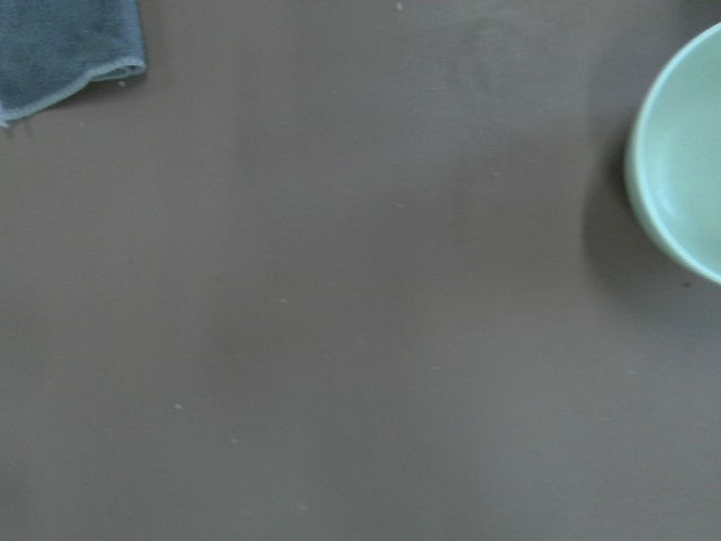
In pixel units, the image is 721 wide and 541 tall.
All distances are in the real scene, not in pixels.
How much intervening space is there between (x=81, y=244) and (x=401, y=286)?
0.677 feet

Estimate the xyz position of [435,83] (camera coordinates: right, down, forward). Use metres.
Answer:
(0.044, -0.110, 0.309)

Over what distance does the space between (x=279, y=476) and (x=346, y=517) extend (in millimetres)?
47

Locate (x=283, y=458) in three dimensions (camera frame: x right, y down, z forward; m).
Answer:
(-0.048, 0.116, 0.319)

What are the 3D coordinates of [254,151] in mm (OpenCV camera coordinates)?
(-66, -72, 321)

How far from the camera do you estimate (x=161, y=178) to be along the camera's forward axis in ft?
1.075

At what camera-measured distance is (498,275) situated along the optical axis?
0.305m

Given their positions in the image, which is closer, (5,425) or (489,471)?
(489,471)

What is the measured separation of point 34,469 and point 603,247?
382mm

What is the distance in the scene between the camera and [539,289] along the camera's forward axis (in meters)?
0.302

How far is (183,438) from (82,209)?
160mm

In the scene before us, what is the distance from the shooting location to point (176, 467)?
32.7 cm

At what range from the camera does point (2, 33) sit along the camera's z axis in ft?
1.084

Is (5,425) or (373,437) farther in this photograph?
(5,425)

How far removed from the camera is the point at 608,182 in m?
0.298

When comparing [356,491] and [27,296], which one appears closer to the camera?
[356,491]

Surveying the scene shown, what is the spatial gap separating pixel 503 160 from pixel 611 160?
0.198ft

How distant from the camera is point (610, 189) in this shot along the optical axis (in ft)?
0.977

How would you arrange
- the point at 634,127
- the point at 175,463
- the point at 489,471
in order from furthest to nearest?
the point at 175,463, the point at 489,471, the point at 634,127

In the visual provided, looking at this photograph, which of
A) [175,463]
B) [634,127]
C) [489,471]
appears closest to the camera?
[634,127]

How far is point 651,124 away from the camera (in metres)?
0.279

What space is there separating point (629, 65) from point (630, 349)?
0.531 feet

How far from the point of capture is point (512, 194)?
0.997 ft
